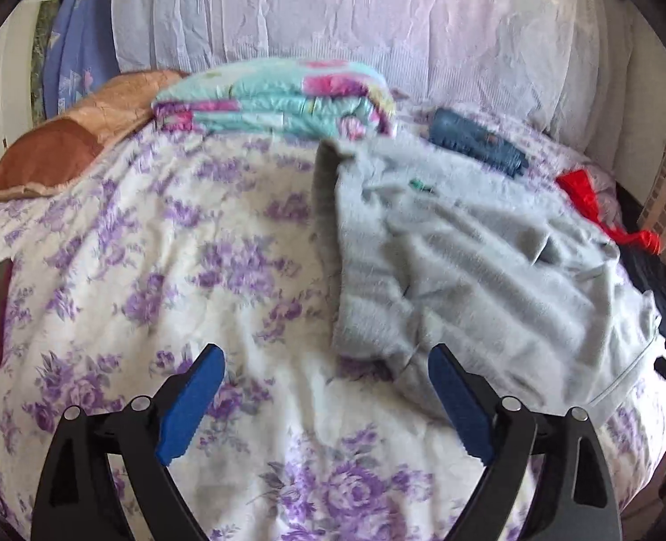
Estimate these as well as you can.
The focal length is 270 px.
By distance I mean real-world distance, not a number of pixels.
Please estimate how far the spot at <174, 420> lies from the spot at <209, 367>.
Around 0.032m.

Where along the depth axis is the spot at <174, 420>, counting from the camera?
0.062m or so.

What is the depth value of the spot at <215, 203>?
0.242m from the camera.

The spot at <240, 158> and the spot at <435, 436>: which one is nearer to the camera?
The nearer one is the spot at <435, 436>.

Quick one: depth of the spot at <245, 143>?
The depth is 0.359m.

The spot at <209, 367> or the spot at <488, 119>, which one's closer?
The spot at <209, 367> is the nearer one.

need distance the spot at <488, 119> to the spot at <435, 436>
Roughly 0.843m in a straight line.

